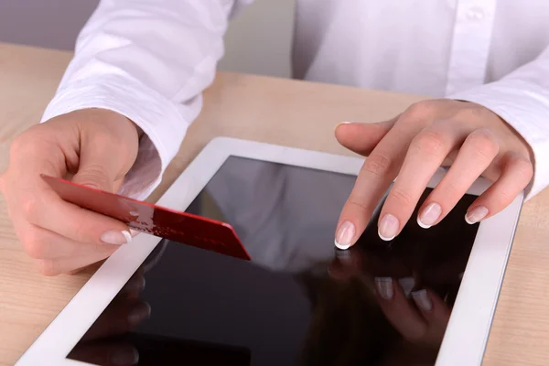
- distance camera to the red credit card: 0.418 meters.
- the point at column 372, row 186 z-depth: 0.477 meters.
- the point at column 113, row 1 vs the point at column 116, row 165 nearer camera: The point at column 116, row 165.
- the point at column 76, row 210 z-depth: 0.442 meters.
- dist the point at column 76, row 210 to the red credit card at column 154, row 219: 0.043 meters.
